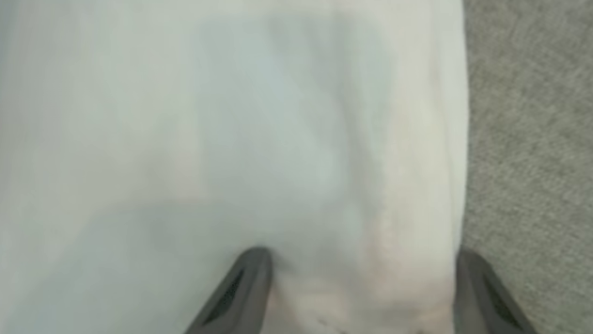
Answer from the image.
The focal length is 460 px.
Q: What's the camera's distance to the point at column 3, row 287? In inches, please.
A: Its depth is about 4.0 in.
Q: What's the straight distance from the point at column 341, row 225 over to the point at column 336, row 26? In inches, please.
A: It's about 1.4 in.
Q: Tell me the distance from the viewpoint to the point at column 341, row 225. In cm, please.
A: I'd say 8.7 cm.
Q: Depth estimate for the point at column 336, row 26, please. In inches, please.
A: Close to 3.2 in.
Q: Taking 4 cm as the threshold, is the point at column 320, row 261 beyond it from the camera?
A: yep
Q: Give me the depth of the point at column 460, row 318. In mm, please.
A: Around 87 mm.
